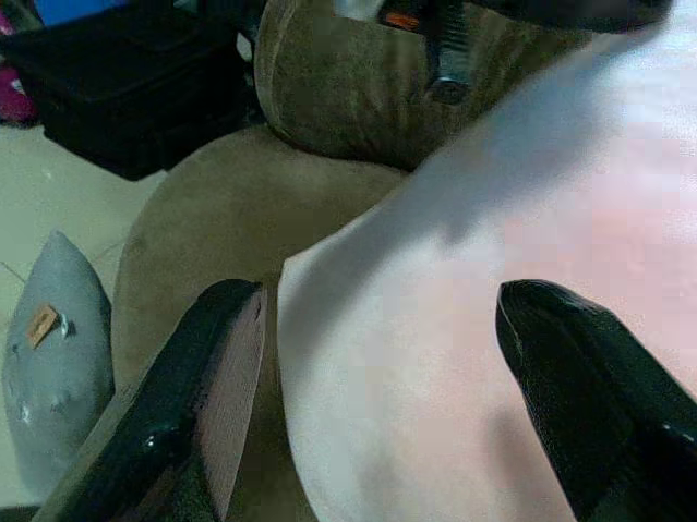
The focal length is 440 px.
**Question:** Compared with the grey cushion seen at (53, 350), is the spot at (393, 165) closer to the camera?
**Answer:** No.

